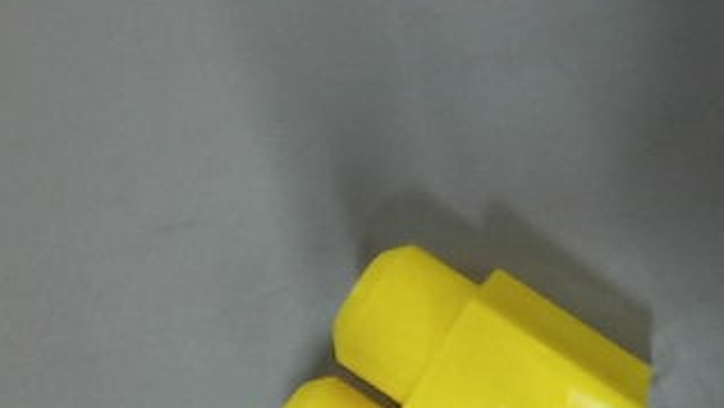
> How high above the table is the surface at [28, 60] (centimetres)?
It's 0.0 centimetres up.
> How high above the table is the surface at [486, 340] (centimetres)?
Its height is 2.9 centimetres.
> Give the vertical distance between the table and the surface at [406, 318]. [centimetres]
Its height is 2.1 centimetres.
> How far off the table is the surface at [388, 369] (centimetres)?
Its height is 2.1 centimetres.
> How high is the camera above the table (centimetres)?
The camera is at 20.5 centimetres.
